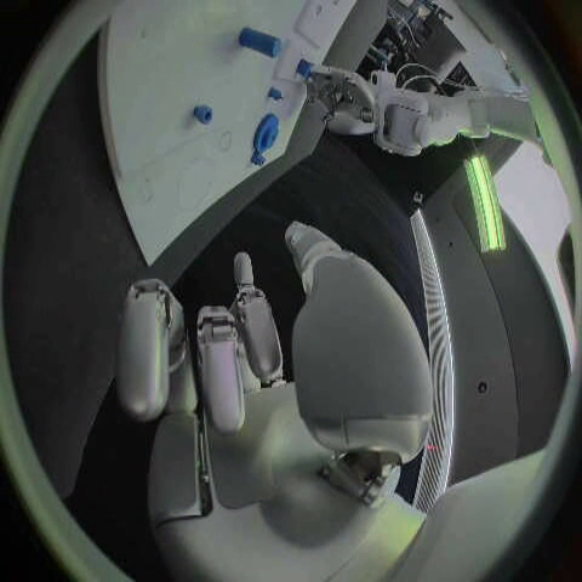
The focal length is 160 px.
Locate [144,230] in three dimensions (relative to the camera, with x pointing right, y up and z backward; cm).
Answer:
(-15.5, 5.3, -13.6)

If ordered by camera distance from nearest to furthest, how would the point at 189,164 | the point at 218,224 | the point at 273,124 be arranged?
the point at 189,164 < the point at 273,124 < the point at 218,224

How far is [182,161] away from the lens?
13.2 centimetres

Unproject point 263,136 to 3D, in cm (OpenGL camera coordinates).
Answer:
(-3.8, 21.3, -23.2)

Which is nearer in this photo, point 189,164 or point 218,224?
point 189,164

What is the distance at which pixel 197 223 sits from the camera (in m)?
0.245

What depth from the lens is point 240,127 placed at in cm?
18.2

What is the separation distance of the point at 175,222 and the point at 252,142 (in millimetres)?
167

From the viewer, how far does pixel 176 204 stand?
164mm

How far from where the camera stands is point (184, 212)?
7.48 inches

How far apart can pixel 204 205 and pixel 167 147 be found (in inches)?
4.83

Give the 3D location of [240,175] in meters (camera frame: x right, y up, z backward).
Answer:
(-0.085, 0.174, -0.271)

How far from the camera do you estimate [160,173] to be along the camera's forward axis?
0.115m

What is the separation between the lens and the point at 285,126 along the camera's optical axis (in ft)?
0.962

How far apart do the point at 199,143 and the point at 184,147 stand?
21 mm

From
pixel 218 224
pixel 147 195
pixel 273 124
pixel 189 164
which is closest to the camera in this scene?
pixel 147 195

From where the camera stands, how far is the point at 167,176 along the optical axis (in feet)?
0.414

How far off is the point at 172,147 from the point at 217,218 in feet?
0.653

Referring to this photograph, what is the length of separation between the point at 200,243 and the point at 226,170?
0.420 ft

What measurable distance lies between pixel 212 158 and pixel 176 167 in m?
0.061

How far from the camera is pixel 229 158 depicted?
20.8 cm

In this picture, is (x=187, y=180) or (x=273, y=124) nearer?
(x=187, y=180)
